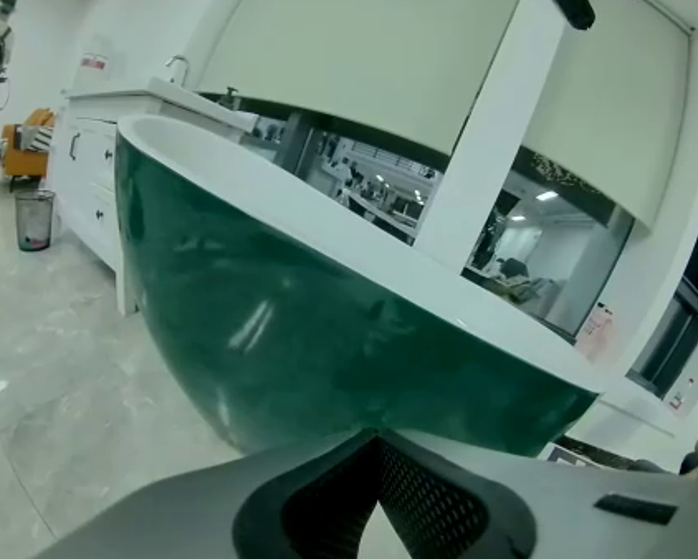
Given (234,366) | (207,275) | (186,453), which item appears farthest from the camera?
(186,453)

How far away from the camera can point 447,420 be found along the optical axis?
0.310m

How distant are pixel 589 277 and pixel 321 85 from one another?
1670 mm

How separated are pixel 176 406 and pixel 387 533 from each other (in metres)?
0.627

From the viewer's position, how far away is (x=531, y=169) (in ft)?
3.149

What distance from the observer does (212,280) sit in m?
0.303

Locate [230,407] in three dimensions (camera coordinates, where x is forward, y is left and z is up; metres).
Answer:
(0.405, 0.220, -0.227)

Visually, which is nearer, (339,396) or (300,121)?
(339,396)

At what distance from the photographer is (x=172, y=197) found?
27.5 cm

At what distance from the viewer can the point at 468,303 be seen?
0.790 metres

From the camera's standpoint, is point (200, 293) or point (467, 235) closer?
point (200, 293)

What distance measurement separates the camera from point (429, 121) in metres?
0.912

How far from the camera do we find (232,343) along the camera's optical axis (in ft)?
1.095

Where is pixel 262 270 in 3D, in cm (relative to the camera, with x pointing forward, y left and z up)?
(28.4, 9.9, 1.1)

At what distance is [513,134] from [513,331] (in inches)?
27.32

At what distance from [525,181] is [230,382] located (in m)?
1.447

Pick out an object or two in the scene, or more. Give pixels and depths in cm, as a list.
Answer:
- bathtub [316, 323]: 29.3 cm

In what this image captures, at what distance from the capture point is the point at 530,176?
40.08 inches
